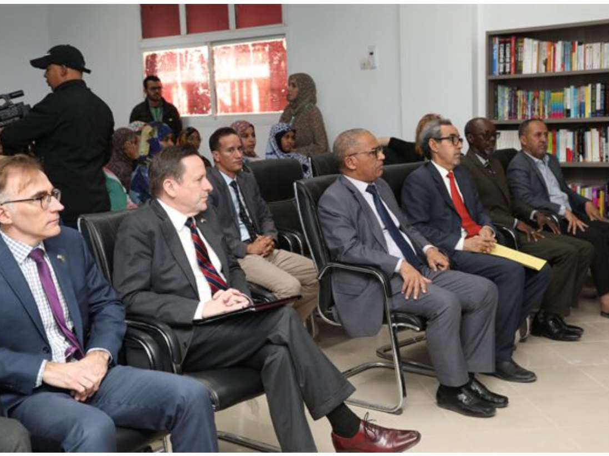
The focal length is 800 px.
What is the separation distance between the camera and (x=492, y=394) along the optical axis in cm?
329

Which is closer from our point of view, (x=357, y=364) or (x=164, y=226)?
(x=164, y=226)

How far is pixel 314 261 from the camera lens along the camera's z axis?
11.3 feet

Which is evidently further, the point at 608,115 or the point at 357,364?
the point at 608,115

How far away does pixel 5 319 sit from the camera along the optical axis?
217 centimetres

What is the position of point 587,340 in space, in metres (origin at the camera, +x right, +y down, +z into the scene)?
(1.47, 0.59, 4.16)

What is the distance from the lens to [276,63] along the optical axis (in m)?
8.53

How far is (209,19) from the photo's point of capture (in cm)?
881

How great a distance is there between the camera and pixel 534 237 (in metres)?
4.35

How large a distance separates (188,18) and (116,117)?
149 centimetres

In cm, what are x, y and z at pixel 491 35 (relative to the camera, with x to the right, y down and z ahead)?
(165, -170, 702)

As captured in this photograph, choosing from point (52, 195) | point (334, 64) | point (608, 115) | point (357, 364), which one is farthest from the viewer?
point (334, 64)

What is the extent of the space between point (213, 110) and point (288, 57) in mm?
1192

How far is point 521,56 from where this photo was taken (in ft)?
22.7

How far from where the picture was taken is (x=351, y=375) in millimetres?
3685

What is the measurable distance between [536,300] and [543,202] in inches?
42.6

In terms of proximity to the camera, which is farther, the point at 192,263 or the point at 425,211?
the point at 425,211

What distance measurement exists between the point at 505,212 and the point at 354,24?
3.88 m

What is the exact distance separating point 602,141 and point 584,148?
0.16m

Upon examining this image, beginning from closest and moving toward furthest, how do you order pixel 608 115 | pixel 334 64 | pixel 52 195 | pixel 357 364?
pixel 52 195
pixel 357 364
pixel 608 115
pixel 334 64

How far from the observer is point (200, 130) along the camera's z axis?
29.9ft

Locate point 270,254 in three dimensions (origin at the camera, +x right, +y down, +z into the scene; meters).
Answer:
(-0.18, 0.14, 4.10)

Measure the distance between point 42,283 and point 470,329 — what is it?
180 centimetres
